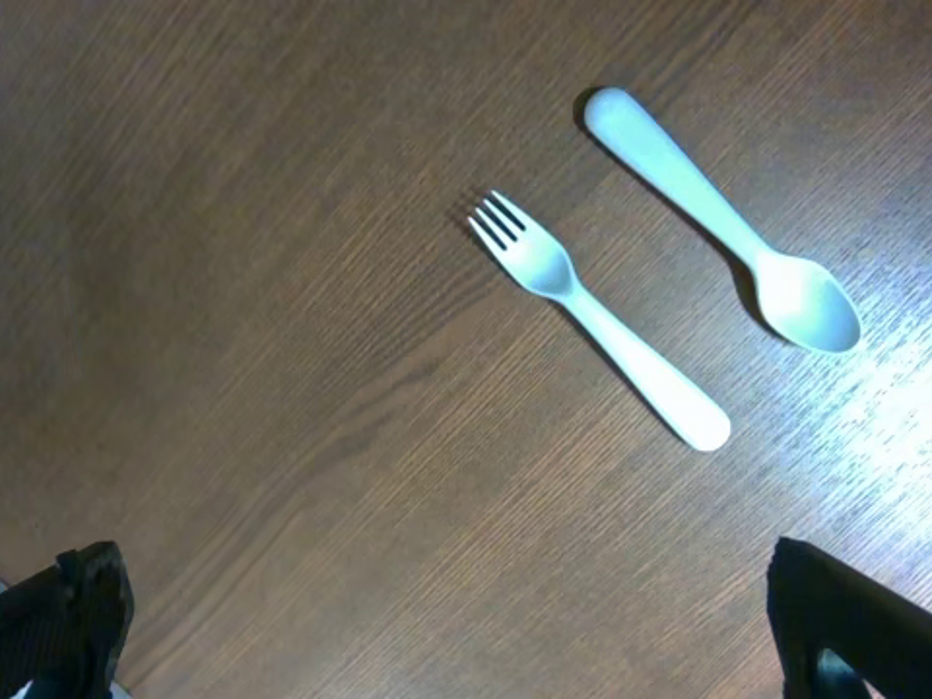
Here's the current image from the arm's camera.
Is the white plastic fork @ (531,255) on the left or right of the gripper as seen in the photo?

Easy: right.

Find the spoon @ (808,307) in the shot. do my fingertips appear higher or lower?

The fingertips are lower in the shot.

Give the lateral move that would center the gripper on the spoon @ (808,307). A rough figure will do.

Approximately 7 inches to the right.

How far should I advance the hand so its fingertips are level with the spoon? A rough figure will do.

Approx. 8 inches.

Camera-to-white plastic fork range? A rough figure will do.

It's 11 inches away.

